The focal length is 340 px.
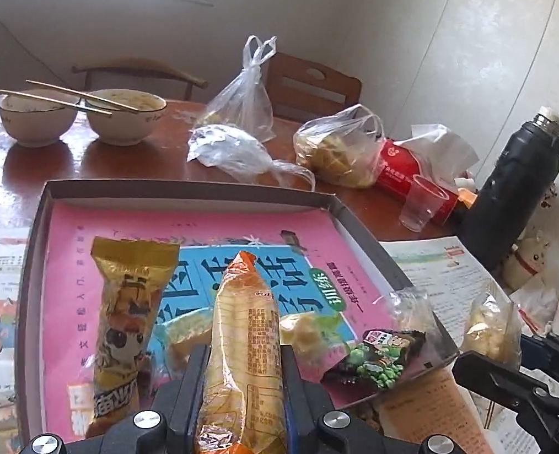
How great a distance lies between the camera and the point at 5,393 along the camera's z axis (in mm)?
126

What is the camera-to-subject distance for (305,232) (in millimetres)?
351

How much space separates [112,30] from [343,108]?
93.9 centimetres

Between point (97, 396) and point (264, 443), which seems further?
point (97, 396)

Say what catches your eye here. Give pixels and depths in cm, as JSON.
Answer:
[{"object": "tray", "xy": [32, 276], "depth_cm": 17.0}, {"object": "orange wafer pack", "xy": [245, 369], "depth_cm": 9.2}]

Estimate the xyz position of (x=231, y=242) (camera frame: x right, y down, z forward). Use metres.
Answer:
(-0.042, 0.014, 0.297)

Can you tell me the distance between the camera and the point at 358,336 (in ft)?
0.849

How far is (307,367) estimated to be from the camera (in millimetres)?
215

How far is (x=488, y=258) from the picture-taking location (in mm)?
488

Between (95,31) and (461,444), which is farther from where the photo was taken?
(95,31)

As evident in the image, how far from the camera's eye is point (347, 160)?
51.8cm

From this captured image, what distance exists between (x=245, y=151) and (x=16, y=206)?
0.264 meters

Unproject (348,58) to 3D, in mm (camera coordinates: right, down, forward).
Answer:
(315, -745, 1350)

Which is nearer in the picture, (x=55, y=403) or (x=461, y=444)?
(x=55, y=403)

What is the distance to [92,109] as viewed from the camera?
32.7 cm

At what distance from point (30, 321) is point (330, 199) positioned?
0.320 metres

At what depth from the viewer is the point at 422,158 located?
0.566 meters

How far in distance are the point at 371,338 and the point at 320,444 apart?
0.534 feet
